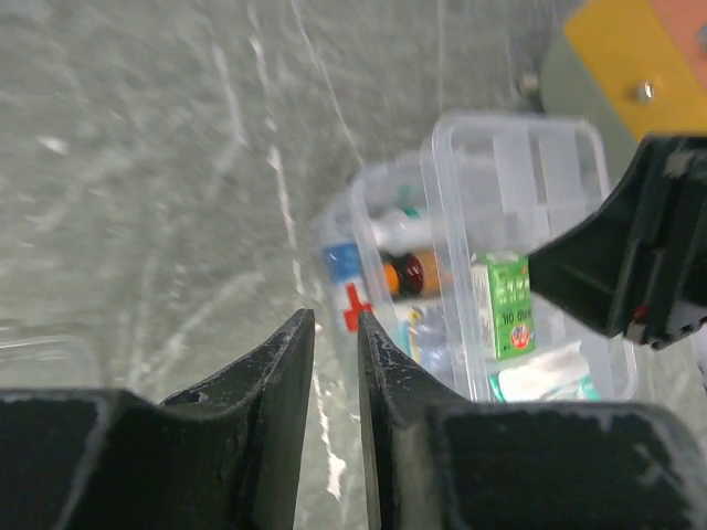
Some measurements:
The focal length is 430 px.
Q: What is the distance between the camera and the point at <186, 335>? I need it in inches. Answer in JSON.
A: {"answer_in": 13.8}
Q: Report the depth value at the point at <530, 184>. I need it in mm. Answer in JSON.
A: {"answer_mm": 288}
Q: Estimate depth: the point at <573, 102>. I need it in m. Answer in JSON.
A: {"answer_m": 0.529}
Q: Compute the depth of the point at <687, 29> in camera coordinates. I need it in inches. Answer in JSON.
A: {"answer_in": 16.5}
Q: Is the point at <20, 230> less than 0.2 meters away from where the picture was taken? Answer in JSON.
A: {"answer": false}
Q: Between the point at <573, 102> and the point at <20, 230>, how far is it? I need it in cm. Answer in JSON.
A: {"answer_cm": 58.8}
